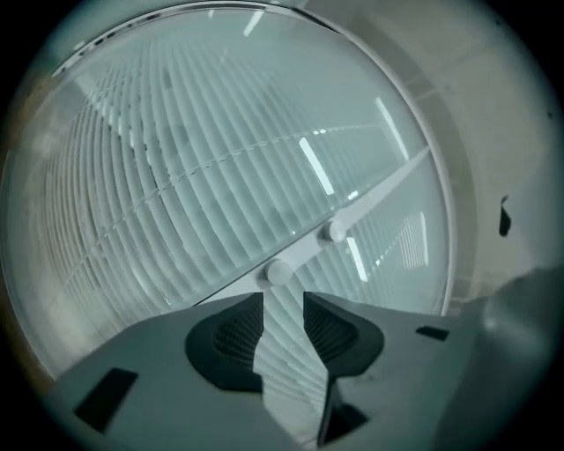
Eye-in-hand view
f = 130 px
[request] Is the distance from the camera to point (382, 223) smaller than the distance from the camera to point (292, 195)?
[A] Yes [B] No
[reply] [B]
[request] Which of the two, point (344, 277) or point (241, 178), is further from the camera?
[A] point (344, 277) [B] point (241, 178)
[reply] [A]
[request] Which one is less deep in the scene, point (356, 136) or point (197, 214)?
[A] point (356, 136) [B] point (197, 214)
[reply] [B]
